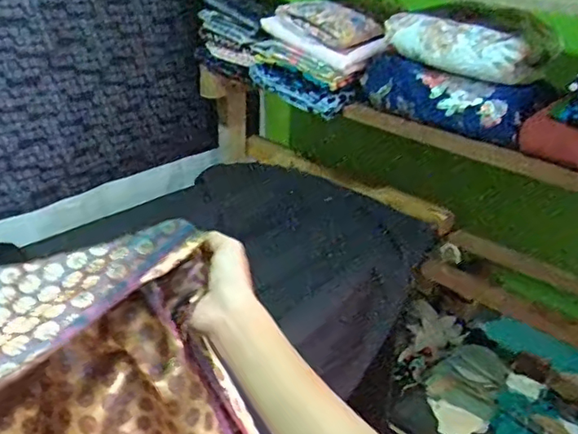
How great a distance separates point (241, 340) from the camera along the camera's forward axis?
465 millimetres

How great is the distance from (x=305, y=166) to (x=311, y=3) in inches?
14.45

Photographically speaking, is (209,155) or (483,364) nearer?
(483,364)

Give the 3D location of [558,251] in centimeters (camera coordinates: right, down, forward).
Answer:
(45.1, 5.8, 95.9)

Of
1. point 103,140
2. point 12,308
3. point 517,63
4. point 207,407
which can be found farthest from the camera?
point 103,140

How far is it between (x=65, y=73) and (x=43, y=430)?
0.762 meters

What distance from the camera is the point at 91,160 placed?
1.183 meters

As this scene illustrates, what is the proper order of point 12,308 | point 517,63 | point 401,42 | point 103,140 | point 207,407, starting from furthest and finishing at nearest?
1. point 103,140
2. point 401,42
3. point 517,63
4. point 207,407
5. point 12,308

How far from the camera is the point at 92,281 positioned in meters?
0.448

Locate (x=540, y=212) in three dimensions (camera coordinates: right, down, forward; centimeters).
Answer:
(38.2, -0.7, 87.1)

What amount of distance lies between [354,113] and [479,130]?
223mm

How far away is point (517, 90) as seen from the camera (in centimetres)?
80.6

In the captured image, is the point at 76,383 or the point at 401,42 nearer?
the point at 76,383

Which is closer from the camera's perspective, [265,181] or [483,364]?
[483,364]

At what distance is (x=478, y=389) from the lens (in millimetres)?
1006

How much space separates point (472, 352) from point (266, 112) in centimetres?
79.6

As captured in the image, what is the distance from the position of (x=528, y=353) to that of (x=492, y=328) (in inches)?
3.08

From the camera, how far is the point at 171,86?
1.251m

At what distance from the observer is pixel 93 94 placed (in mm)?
1132

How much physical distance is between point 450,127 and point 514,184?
0.135m

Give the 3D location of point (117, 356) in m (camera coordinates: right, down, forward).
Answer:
(-0.148, 0.121, 0.497)

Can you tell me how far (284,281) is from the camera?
1256 millimetres

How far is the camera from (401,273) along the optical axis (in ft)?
3.709
